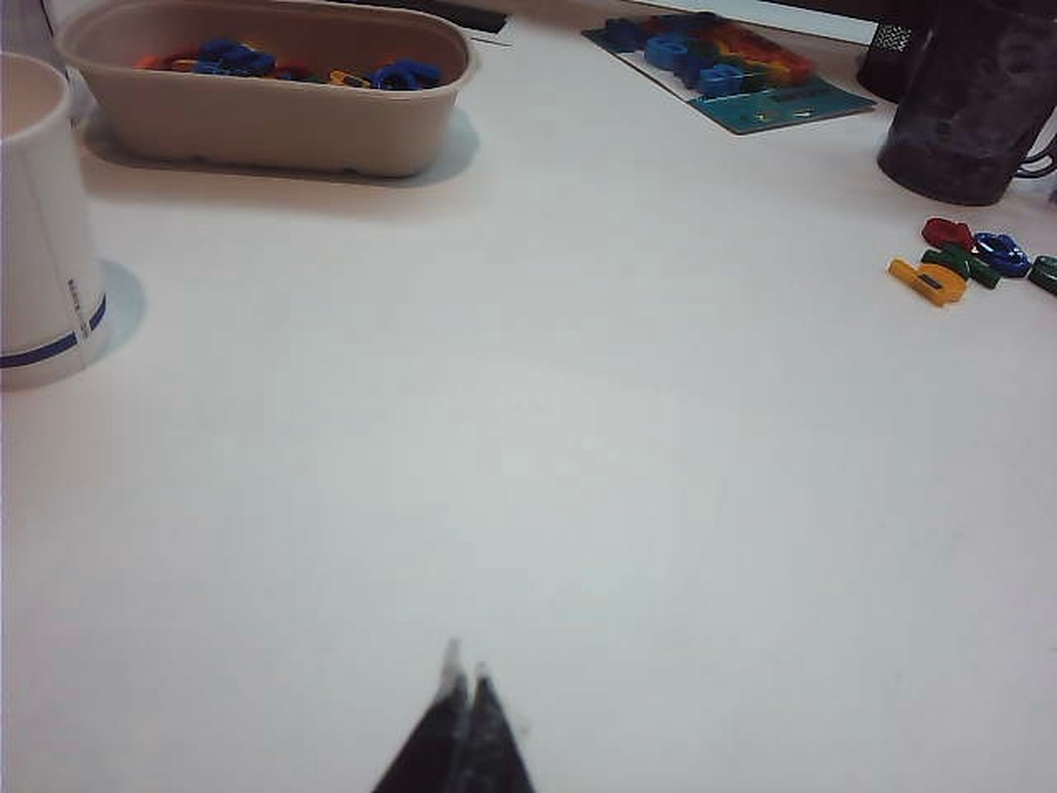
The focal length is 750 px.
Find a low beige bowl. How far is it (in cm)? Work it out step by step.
Pixel: (263, 99)
Endpoints: (72, 68), (456, 97)
Apparent size = √((456 − 72)² + (97 − 68)²) = 385 px
True size ≈ 15.9 cm
Distance = focal length × true size ÷ apparent size = 750 × 15.9 ÷ 385 = 31.0 cm
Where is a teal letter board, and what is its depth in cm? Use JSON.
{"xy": [735, 58], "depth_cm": 51.6}
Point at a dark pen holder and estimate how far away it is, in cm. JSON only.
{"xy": [975, 99], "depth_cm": 38.6}
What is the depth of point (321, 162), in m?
0.36
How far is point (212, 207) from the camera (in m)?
0.33
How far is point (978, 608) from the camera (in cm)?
22.4
